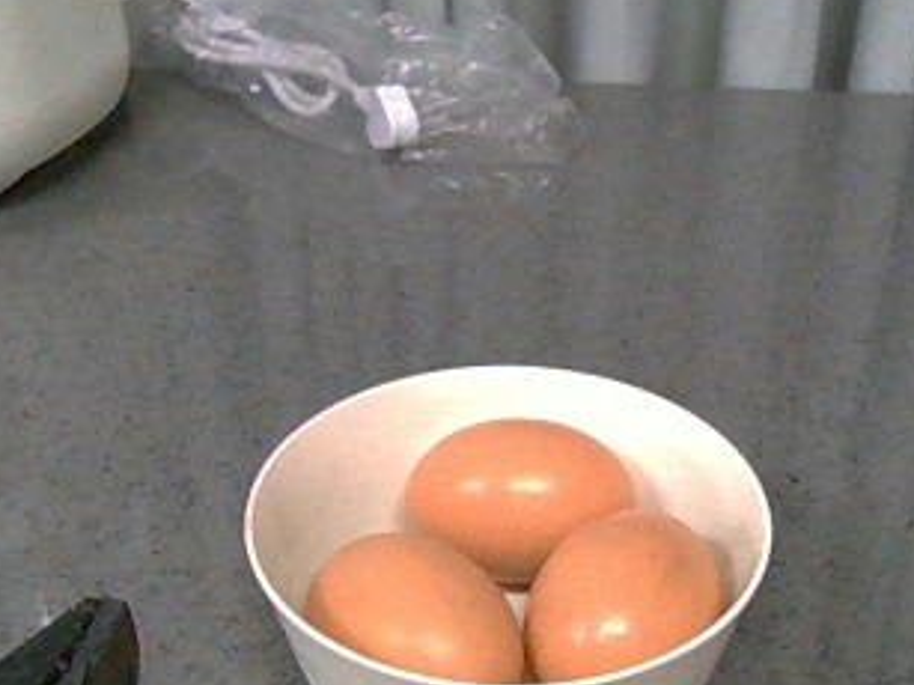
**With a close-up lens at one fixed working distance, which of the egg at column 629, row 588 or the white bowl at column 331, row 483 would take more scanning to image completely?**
The white bowl.

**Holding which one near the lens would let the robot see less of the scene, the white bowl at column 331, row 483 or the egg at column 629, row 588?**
The white bowl.

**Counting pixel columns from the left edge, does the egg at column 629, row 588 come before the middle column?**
No.

